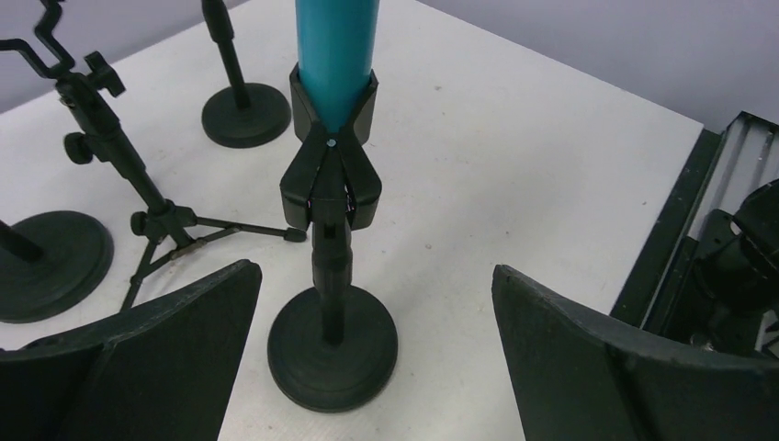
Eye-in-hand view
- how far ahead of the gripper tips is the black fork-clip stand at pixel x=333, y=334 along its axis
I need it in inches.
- About 2.0 inches.
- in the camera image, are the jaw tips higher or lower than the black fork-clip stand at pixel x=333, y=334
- Higher.
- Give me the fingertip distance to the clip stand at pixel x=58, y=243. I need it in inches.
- About 14.9 inches.
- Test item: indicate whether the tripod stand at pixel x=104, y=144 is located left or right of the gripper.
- Left.
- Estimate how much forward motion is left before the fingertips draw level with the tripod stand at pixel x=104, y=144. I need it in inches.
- About 4.9 inches.
